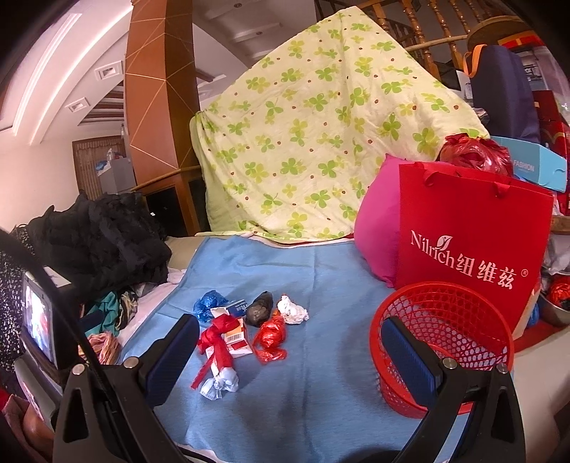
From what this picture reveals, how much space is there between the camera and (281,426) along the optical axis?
0.876ft

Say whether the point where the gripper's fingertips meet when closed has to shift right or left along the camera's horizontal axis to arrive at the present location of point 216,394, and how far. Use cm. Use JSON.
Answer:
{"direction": "left", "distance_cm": 13.6}

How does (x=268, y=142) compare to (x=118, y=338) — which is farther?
(x=268, y=142)

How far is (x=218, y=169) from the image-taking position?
1078 mm

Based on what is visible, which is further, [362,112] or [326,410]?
[362,112]

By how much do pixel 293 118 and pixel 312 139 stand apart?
0.514 feet

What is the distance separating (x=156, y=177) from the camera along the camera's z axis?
1.048m

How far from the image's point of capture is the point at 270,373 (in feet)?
1.230

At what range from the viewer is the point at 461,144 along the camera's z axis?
1.202 feet

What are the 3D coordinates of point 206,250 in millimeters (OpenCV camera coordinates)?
(-348, -3, 881)

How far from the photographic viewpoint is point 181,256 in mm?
939

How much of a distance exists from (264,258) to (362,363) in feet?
1.929

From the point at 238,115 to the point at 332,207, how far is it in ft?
2.447

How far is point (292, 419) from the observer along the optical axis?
0.908 feet

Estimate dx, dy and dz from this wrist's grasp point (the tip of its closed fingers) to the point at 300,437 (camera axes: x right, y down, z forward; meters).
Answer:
(0.017, 0.250, 0.116)

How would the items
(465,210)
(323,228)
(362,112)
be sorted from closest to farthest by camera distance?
(465,210)
(362,112)
(323,228)

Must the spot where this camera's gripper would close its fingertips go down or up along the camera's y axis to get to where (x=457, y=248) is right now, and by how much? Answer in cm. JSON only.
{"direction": "up", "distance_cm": 4.2}

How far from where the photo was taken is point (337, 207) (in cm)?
102.9

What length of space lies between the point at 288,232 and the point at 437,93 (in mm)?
895

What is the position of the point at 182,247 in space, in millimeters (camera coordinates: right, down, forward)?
(-522, -19, 990)

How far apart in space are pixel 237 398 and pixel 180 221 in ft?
3.563

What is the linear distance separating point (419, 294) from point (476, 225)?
154mm

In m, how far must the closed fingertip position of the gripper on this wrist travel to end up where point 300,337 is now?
0.355

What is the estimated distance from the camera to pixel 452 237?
0.301 metres

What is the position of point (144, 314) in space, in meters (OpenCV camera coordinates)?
(-0.504, 0.220, 0.618)

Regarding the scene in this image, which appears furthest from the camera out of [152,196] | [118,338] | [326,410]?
[152,196]
